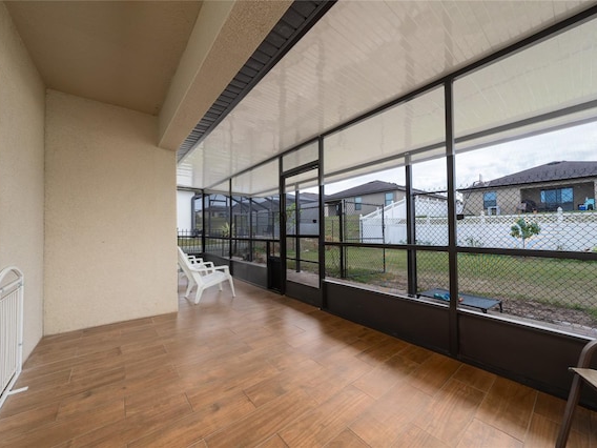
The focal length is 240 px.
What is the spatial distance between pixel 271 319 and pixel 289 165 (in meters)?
2.65

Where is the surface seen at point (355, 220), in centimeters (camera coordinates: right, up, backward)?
(87, 6, -365)

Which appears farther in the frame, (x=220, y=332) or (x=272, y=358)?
(x=220, y=332)

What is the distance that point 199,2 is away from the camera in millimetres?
1691

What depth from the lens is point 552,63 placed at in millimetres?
2071

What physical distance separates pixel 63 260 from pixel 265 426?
3.01 metres

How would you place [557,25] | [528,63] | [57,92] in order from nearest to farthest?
[557,25] → [528,63] → [57,92]

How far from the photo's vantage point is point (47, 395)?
1711 mm

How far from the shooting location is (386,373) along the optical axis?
197 centimetres

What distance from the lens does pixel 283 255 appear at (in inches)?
174

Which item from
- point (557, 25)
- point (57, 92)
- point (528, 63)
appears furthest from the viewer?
point (57, 92)

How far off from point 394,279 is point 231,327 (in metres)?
2.39

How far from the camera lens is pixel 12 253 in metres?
1.87

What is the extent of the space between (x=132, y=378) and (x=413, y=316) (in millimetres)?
2611

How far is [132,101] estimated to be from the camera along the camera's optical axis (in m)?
3.05

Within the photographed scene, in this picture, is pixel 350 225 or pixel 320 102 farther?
pixel 350 225

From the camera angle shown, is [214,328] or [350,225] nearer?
[214,328]

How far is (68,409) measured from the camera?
1580 mm

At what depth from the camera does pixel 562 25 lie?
1.73 meters

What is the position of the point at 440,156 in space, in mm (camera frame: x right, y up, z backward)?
(1770, 845, -2979)

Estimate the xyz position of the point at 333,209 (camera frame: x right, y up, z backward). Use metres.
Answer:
(0.56, 0.23, -3.79)

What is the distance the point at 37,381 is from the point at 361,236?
3.62m

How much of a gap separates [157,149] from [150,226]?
1.10 m
